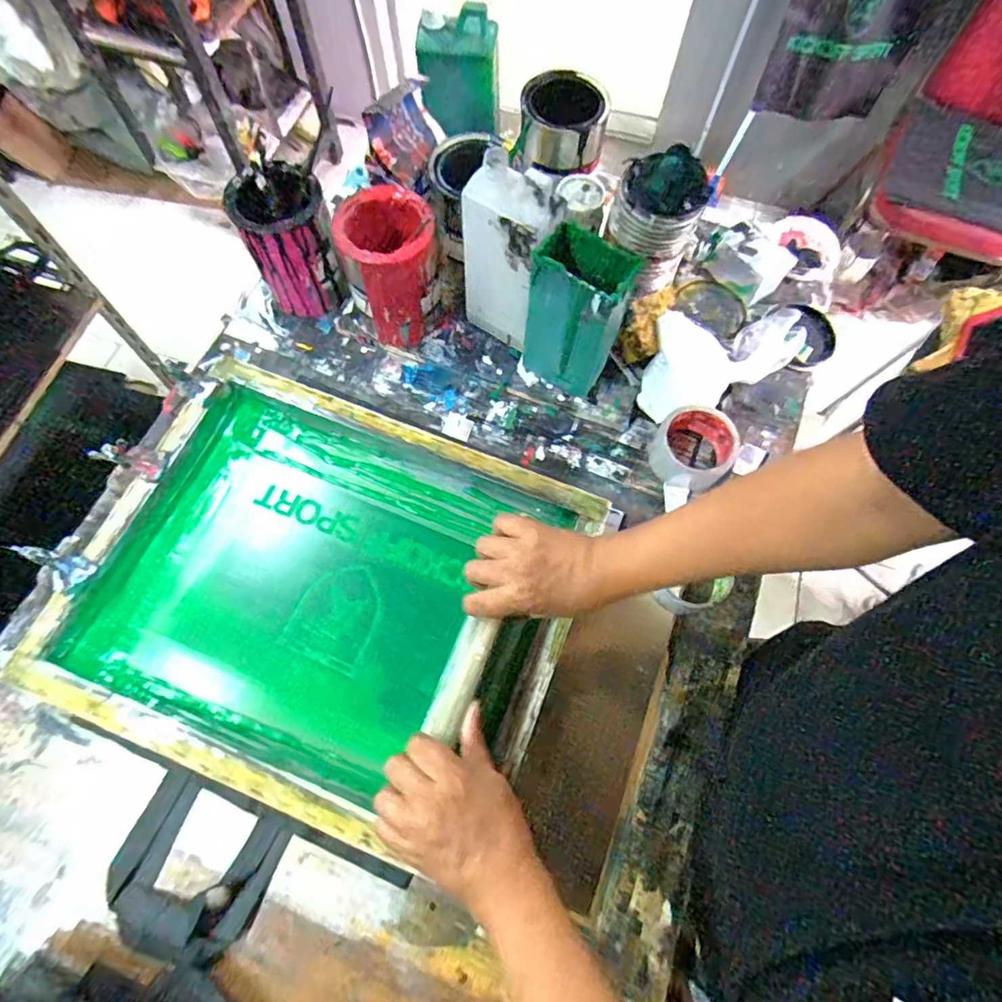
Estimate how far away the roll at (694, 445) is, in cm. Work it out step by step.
Edge pixels: (648, 450), (739, 450)
Physical size ≈ 10.9 cm
Size in the image = 739 − 648 = 91 px
Focal length ≈ 540 px
Distance = focal length × physical size ÷ size in the image = 540 × 10.9 ÷ 91 = 64.7 cm
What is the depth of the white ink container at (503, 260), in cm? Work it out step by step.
Edge pixels: (531, 168), (489, 333)
Physical size ≈ 19.3 cm
Size in the image = √((531 − 489)² + (333 − 168)²) = 170 px
Distance = focal length × physical size ÷ size in the image = 540 × 19.3 ÷ 170 = 61.3 cm
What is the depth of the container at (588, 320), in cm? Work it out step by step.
Edge pixels: (596, 235), (543, 381)
Physical size ≈ 17.5 cm
Size in the image = √((596 − 543)² + (381 − 235)²) = 155 px
Distance = focal length × physical size ÷ size in the image = 540 × 17.5 ÷ 155 = 61.0 cm
